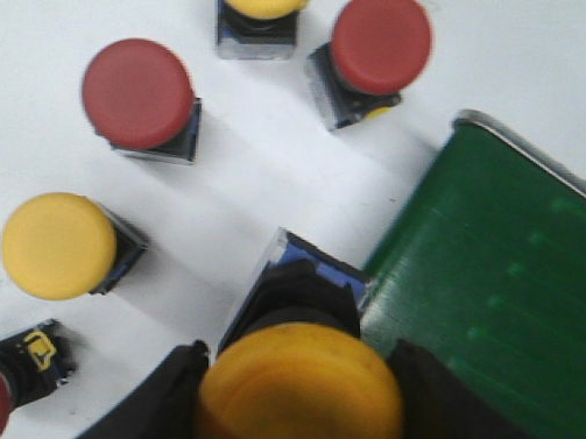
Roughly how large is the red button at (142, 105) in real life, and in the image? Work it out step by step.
Physical size: about 3.7 cm
Endpoints: (112, 45), (161, 143)
Apparent size = sqrt((161 - 112)^2 + (143 - 45)^2) = 110 px
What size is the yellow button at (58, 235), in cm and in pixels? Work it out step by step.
Physical size: about 3.6 cm
Endpoints: (58, 193), (58, 298)
Apparent size = 298 - 193 = 105 px
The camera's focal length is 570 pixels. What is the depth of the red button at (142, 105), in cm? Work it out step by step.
Distance from the camera = focal length * physical size / apparent size = 570 * 3.7 / 110 = 19.2 cm
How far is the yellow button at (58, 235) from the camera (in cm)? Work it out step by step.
Distance from the camera = focal length * physical size / apparent size = 570 * 3.6 / 105 = 19.5 cm
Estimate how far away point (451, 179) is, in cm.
22.1
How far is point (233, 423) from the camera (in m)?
0.101
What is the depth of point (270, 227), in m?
0.281
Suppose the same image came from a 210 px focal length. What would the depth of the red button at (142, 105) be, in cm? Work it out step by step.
Distance from the camera = focal length * physical size / apparent size = 210 * 3.7 / 110 = 7.1 cm
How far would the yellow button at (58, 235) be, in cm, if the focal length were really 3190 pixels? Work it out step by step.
Distance from the camera = focal length * physical size / apparent size = 3190 * 3.6 / 105 = 109.4 cm
